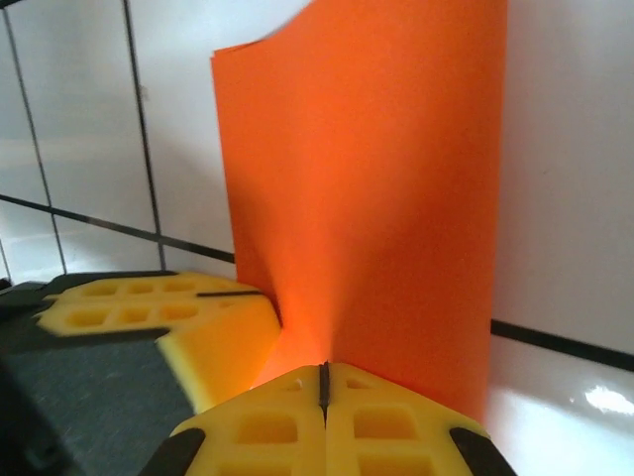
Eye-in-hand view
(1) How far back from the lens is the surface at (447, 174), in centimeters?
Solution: Close to 8.2 centimeters.
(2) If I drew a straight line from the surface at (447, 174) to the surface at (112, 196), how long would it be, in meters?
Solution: Around 0.149 meters, point to point.
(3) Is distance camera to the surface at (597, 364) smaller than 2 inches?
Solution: No.
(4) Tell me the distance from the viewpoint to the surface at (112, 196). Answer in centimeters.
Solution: 17.3 centimeters or so.
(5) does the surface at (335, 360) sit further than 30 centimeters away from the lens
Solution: No.
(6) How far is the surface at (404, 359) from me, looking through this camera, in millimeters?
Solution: Roughly 100 millimeters.
